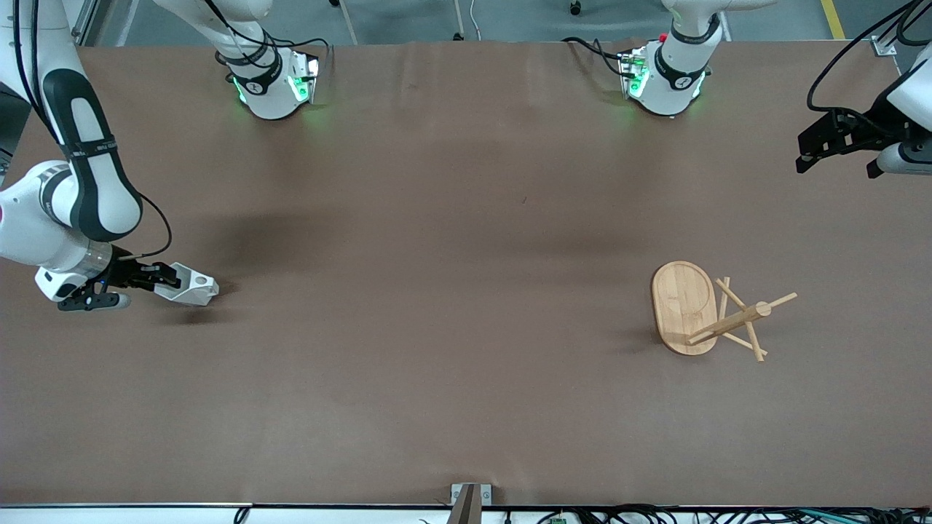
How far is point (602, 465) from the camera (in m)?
0.98
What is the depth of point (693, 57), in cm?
110.8
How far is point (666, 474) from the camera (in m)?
0.97
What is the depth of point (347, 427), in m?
1.02
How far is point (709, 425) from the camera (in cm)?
100.1
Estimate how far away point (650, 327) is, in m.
1.08
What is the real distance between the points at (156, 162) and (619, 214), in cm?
121.9
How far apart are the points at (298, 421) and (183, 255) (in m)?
0.51
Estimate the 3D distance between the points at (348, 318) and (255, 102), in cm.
63.7
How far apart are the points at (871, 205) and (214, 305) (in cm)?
161.6
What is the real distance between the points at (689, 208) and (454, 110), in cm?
65.8
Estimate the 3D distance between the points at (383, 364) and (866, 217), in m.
1.22
